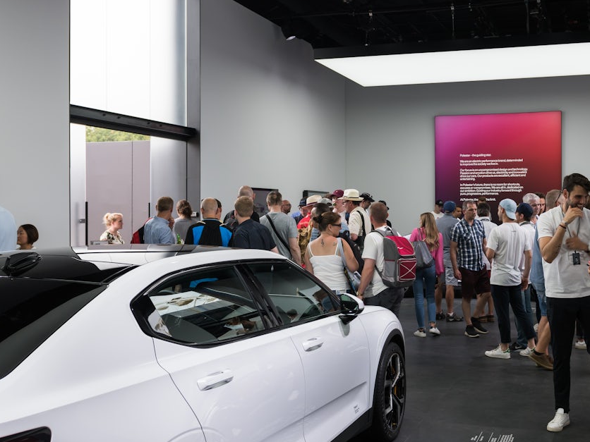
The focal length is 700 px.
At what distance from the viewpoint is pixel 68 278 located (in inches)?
97.6

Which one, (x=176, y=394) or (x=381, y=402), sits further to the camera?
(x=381, y=402)

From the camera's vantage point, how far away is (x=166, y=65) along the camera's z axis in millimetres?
11095

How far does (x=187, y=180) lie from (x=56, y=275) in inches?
355

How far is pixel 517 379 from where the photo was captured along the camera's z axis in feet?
20.1

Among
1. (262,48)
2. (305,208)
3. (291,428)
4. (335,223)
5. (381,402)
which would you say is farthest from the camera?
(262,48)

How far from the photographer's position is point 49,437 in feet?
5.96

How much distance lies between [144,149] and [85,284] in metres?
9.38

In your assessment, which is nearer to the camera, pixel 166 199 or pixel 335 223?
pixel 335 223

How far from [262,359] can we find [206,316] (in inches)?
11.5

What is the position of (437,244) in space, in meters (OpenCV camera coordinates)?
(1.76, 0.30, 8.59)

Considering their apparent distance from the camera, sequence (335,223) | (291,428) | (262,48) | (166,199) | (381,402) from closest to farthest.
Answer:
(291,428), (381,402), (335,223), (166,199), (262,48)

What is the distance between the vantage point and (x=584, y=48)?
10.7 metres

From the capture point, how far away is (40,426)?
181cm

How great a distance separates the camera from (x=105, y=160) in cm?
1169

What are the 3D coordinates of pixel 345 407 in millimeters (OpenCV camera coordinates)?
(267, 984, 3675)

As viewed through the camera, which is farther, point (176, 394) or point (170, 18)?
point (170, 18)

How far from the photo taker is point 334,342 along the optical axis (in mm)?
3545

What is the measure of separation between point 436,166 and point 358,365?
13.6m

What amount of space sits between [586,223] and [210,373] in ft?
10.5

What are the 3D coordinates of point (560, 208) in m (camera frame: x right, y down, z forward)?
(1.86, -0.09, 4.81)

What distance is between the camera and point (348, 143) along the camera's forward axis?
17965mm

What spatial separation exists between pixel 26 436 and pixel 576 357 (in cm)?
647
